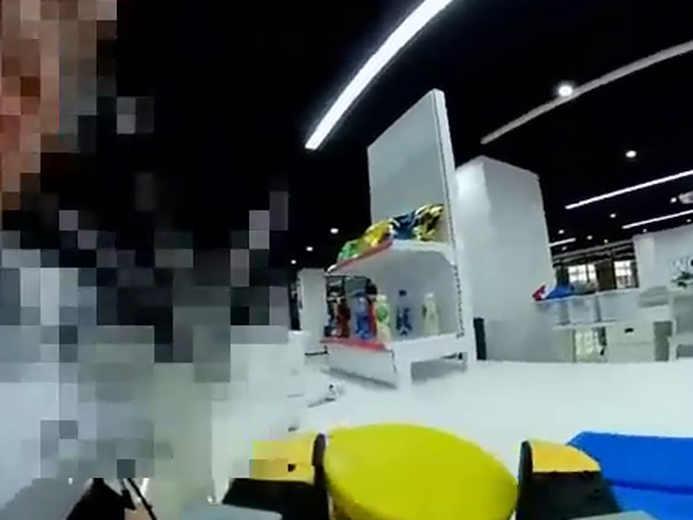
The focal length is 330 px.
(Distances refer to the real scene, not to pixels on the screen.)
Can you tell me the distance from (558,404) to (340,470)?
2.579ft

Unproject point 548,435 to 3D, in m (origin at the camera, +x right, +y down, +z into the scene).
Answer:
(0.363, 0.332, 0.464)

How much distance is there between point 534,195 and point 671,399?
134.54 inches

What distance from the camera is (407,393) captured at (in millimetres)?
1017

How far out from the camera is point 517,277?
108.06 inches

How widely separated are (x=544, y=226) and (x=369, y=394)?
10.258 feet

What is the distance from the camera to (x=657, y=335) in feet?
4.681

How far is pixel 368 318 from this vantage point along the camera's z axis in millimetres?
1370

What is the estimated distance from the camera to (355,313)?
58.09 inches

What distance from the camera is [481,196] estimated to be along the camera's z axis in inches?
115.01

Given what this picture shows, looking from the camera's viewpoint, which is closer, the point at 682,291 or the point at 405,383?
the point at 405,383

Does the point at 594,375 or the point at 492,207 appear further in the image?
the point at 492,207

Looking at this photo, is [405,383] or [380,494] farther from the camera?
[405,383]

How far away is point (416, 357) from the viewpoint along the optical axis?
3.737ft

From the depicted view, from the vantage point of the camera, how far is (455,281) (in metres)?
1.293

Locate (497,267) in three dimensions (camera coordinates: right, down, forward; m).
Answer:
(1.325, 0.054, 2.684)

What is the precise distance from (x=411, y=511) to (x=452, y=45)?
110.32 inches

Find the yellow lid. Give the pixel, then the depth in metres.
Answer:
(421, 481), 0.076 metres
